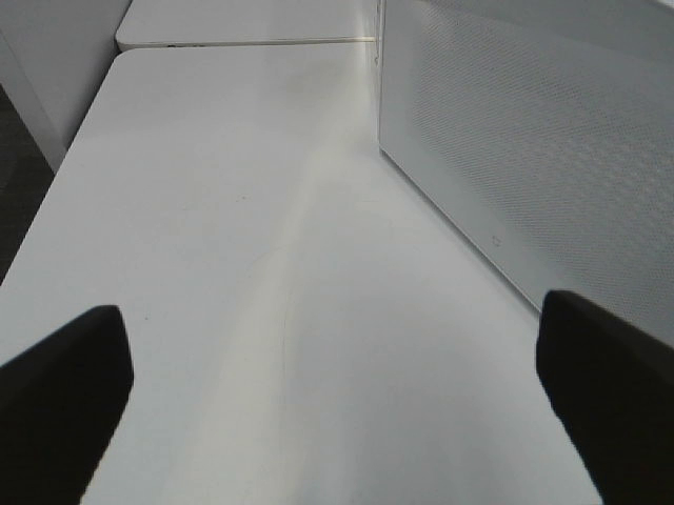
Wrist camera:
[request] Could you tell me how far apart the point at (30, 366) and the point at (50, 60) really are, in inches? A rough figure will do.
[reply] roughly 23 inches
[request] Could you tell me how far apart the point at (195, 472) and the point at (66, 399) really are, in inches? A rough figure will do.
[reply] roughly 11 inches
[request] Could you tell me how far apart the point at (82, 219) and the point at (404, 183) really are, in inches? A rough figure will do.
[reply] roughly 12 inches
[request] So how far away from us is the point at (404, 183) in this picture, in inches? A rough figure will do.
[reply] roughly 20 inches
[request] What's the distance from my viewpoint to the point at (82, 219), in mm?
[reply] roughly 504 millimetres
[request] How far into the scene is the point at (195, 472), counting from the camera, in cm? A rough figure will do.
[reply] roughly 35 centimetres
